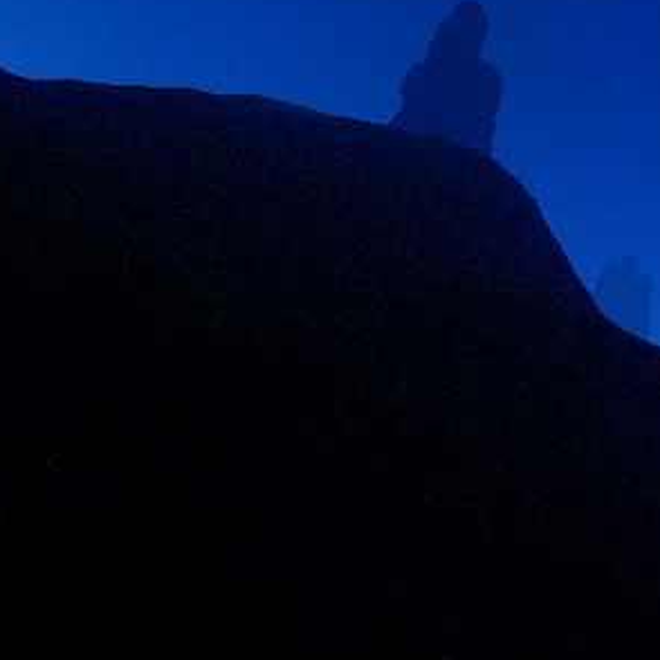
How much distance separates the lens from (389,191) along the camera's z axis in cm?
3747

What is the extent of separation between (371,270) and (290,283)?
148 inches

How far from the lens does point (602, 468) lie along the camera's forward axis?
2063 centimetres

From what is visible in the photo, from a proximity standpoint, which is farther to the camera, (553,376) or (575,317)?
(575,317)

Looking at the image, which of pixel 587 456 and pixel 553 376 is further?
pixel 553 376

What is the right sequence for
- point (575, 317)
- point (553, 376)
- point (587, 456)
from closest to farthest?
point (587, 456)
point (553, 376)
point (575, 317)

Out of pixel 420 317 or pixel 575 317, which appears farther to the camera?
pixel 575 317

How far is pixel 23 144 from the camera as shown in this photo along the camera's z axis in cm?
2378

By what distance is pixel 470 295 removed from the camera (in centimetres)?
2839

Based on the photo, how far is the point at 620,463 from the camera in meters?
22.0

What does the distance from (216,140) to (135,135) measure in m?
3.74

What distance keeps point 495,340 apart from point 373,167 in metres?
19.0

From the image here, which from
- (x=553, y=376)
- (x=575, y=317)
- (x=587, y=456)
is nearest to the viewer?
(x=587, y=456)

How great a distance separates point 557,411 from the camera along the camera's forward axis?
2254cm

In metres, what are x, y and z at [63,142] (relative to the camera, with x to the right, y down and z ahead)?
(-8.97, -6.51, 26.21)

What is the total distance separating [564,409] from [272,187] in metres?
16.6

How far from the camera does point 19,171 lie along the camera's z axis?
21.9 meters

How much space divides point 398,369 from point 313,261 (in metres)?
7.74

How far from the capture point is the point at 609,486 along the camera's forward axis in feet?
62.9

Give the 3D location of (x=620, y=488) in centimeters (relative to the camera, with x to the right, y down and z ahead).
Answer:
(809, 442, 1921)

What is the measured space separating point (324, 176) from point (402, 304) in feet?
40.6

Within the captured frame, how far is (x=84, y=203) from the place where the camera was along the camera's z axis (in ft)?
77.0

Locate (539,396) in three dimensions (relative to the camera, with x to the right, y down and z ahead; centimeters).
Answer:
(684, 216, 2266)
